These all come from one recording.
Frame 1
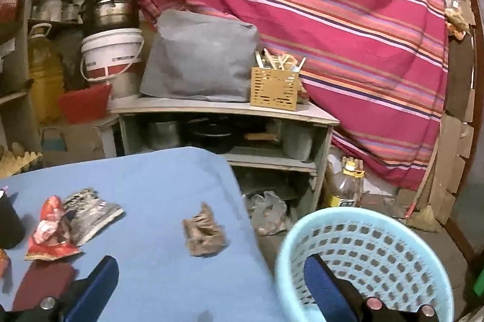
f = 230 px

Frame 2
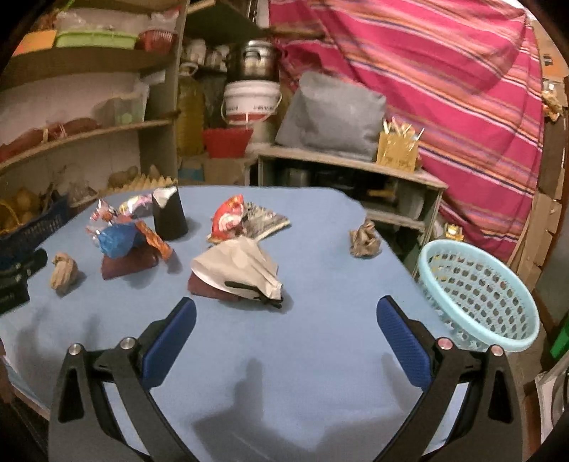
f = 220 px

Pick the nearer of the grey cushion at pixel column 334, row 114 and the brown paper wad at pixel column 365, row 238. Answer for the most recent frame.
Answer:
the brown paper wad
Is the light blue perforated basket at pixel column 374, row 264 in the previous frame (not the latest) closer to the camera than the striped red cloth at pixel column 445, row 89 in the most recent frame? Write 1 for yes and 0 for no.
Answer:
1
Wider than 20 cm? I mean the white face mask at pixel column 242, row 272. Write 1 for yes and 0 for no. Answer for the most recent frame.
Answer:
0
